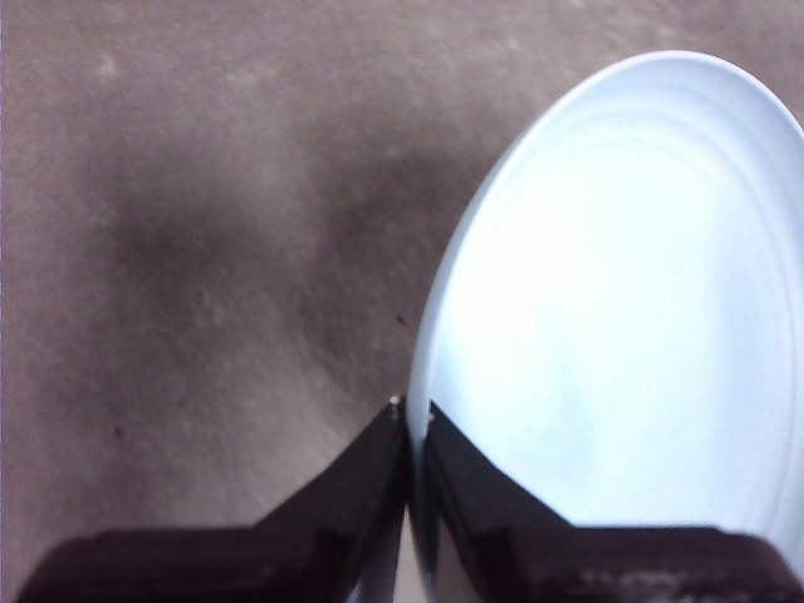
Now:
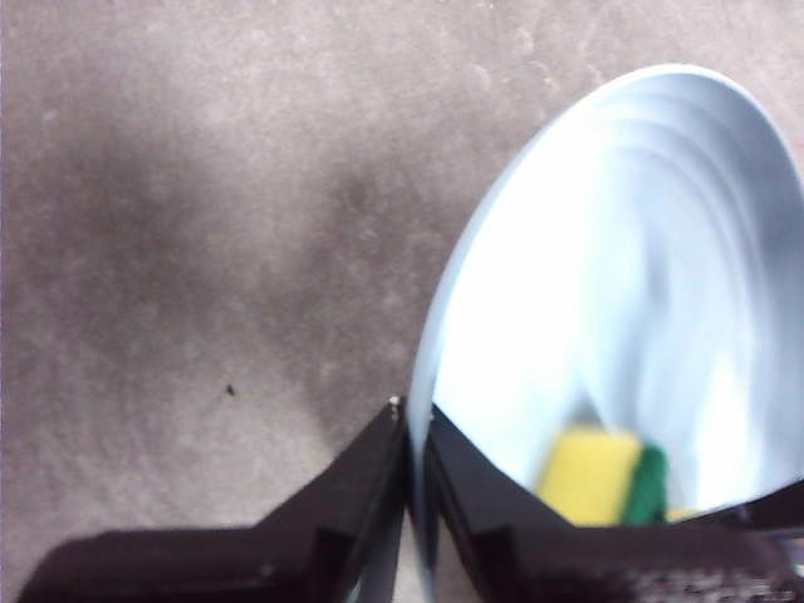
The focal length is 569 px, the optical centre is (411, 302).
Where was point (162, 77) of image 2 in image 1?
[361, 127]
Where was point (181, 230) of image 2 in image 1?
[373, 221]
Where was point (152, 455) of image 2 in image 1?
[359, 354]
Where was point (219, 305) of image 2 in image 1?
[395, 268]
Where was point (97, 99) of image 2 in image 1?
[324, 141]
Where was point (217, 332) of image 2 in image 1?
[395, 284]
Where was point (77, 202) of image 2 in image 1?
[315, 203]
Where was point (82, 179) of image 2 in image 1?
[318, 189]
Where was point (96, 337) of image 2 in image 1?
[327, 282]
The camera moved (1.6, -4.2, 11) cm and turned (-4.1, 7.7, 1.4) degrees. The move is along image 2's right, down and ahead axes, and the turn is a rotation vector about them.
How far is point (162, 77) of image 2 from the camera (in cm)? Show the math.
Match in image 1: (361, 127)
Lens distortion: small
Corrected for the turn = (361, 127) rotated by (4.1, -7.7, -1.4) degrees = (275, 79)
Parallax in x = 275 - 162 = 113 px
Pixels from centre = 275 - 411 = -136 px
Depth = (focal length * move right - pixels from centre * move ahead) / parallax = (569 * 1.6 - (-136) * 11) / 113 = (910.4 - (-1496)) / 113 = 2406.4 / 113 = 21.3 cm
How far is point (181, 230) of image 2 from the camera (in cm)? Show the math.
Match in image 1: (373, 221)
Lens distortion: small
Corrected for the turn = (373, 221) rotated by (4.1, -7.7, -1.4) degrees = (291, 179)
Parallax in x = 291 - 181 = 110 px
Pixels from centre = 291 - 411 = -120 px
Depth = (focal length * move right - pixels from centre * move ahead) / parallax = (569 * 1.6 - (-120) * 11) / 110 = (910.4 - (-1320)) / 110 = 2230.4 / 110 = 20.3 cm
